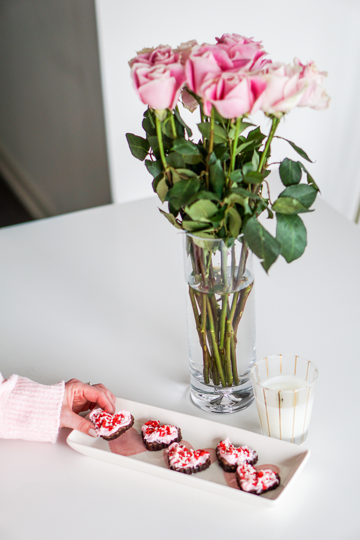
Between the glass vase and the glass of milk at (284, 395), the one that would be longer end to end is the glass vase.
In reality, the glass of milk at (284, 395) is 0.08 m wide.
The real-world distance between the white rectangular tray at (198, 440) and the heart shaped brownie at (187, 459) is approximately 0.06 m.
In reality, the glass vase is 0.10 m wide.
